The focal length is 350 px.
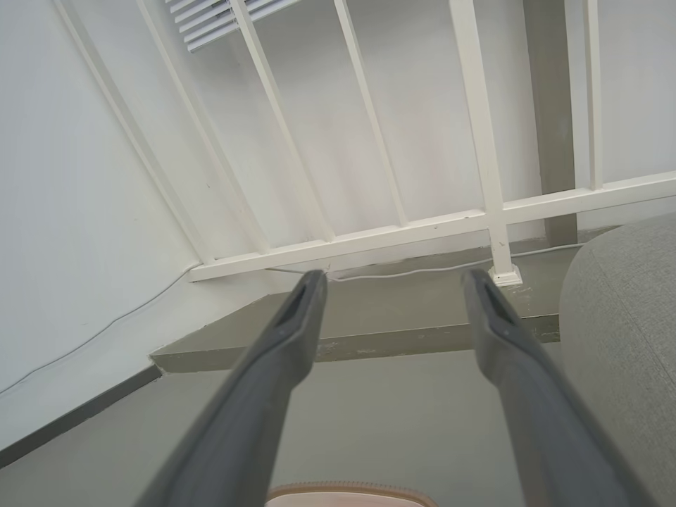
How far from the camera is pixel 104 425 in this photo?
3.144 feet

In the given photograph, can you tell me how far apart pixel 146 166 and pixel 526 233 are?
1007mm

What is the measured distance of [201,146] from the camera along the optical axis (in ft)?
3.15

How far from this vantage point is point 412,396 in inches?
25.97

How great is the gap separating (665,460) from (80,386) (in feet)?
4.01

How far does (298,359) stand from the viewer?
8.5cm

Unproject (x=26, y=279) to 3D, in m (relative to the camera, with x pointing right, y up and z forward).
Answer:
(-0.730, -0.062, 0.880)

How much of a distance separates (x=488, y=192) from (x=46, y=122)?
973 mm

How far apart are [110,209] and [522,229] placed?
1067 millimetres

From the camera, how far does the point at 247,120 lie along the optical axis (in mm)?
1004

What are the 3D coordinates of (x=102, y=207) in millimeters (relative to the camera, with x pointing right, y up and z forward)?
(-572, 113, 908)

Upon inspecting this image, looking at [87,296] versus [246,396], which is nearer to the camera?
[246,396]

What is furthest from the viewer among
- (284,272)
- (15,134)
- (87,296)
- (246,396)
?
(284,272)

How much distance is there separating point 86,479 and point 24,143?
0.75 metres

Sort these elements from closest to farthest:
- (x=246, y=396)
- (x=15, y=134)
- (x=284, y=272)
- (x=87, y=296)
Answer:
(x=246, y=396)
(x=15, y=134)
(x=87, y=296)
(x=284, y=272)

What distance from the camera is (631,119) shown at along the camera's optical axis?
0.67 m

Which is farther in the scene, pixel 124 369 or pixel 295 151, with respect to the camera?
pixel 124 369

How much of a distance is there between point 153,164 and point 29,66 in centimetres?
30.0

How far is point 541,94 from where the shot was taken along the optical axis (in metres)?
0.70

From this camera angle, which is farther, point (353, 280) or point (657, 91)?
point (353, 280)

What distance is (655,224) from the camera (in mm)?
331

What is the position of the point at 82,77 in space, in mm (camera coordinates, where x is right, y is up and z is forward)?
(-573, 397, 825)

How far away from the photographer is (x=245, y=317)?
3.480 ft
